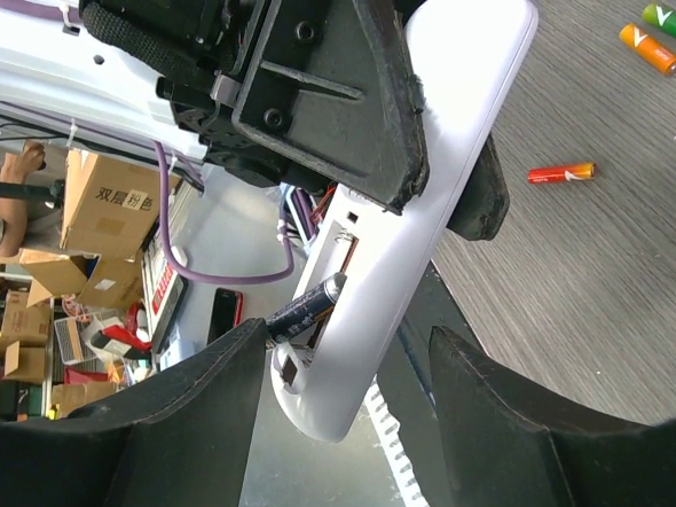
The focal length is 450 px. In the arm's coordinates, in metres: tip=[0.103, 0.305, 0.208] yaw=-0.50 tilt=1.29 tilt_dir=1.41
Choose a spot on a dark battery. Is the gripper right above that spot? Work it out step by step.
Dark battery: at (313, 306)
Going straight down, the gripper lands at: (346, 329)
Error right in the image ≈ 0.000 m
Error up in the image ≈ 0.006 m
Image right, in the arm's axes = (cos(yaw), sin(yaw)) = (cos(-0.50), sin(-0.50)) = (0.878, -0.479)
Image up, in the arm's axes = (-sin(yaw), cos(yaw)) = (0.479, 0.878)
Move = error right × image right + error up × image up = 0.000 × (0.878, -0.479) + 0.006 × (0.479, 0.878) = (0.003, 0.005) m
Target = tip + move = (0.103, 0.305) + (0.003, 0.005) = (0.106, 0.310) m
Length of the move = √(0.003² + 0.005²) = 0.006 m
Lined up (within 0.02 m)? 0.006 < 0.02, so yes
